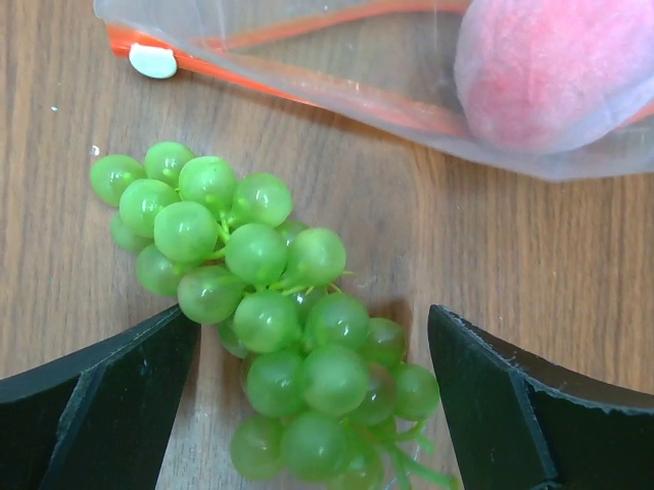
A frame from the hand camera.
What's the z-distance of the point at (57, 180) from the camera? About 5.8 in from the camera.
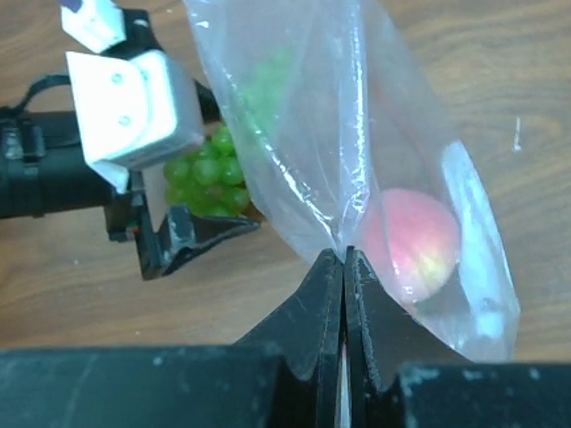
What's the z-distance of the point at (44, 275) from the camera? About 18.2 in from the camera.
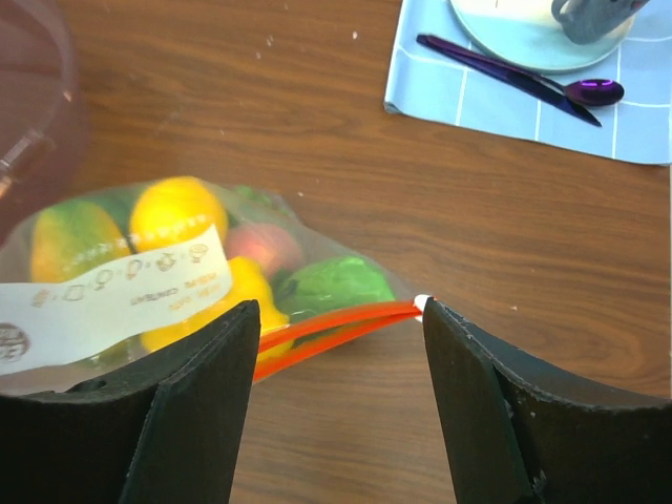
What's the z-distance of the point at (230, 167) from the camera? About 16.3 in from the camera.
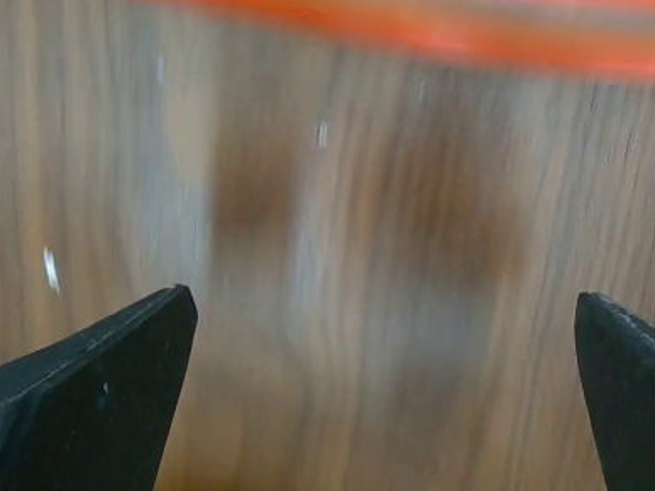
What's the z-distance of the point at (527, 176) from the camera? About 7.3 in from the camera.
